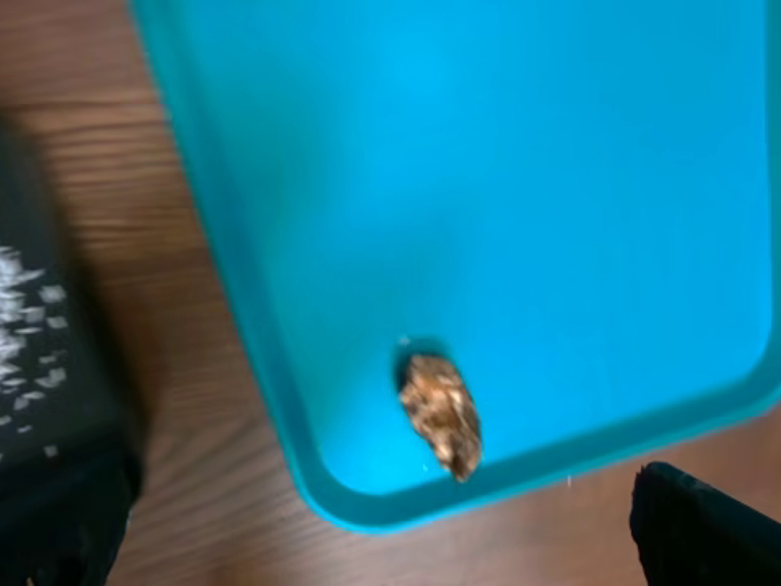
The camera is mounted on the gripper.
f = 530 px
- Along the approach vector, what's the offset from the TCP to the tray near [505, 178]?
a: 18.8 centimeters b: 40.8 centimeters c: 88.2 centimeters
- a
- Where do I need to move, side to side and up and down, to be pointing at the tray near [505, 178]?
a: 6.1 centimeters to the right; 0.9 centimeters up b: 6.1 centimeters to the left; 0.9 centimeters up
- a
